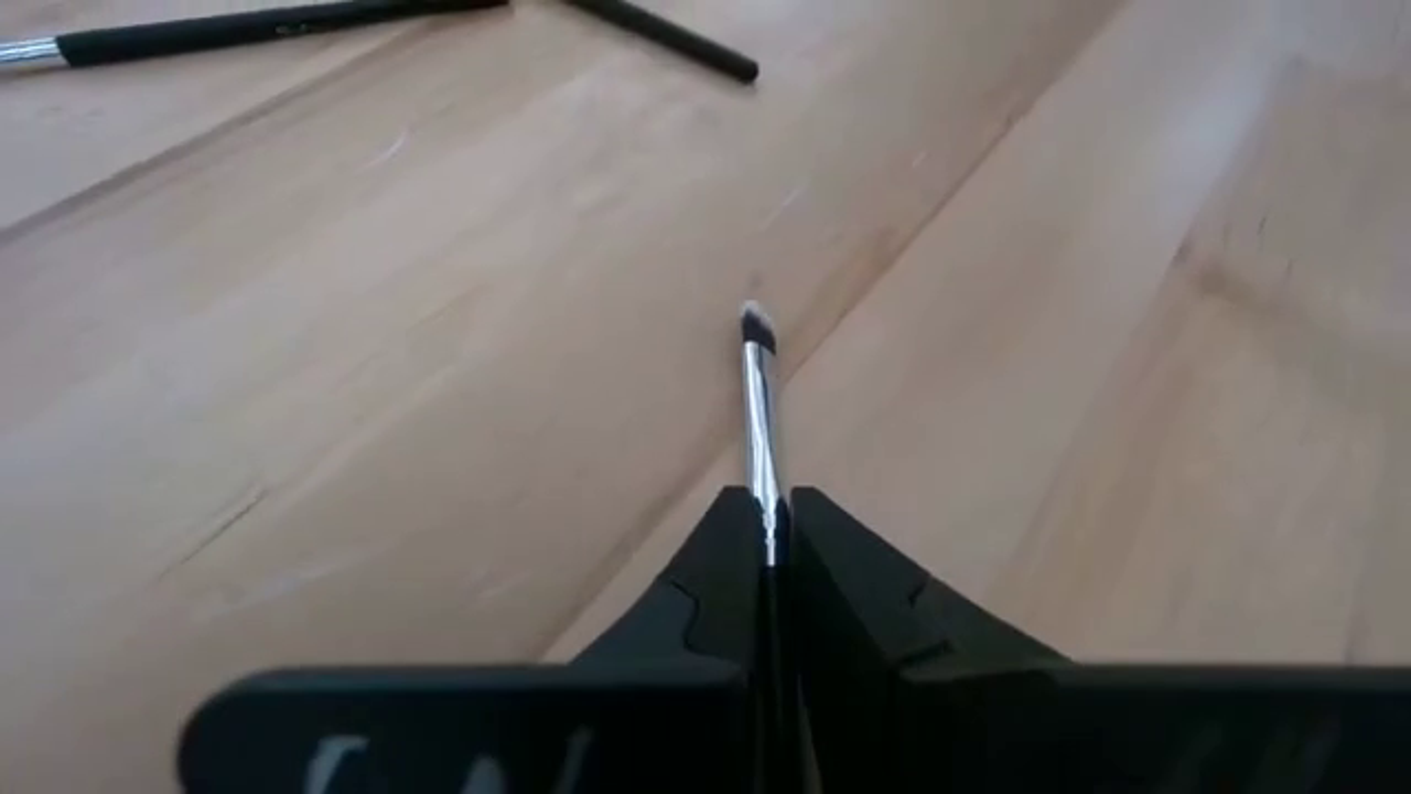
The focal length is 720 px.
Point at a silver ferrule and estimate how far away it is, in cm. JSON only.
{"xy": [761, 455], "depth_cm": 10.3}
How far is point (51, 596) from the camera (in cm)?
8.7
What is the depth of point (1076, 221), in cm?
13.3
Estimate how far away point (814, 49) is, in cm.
15.7
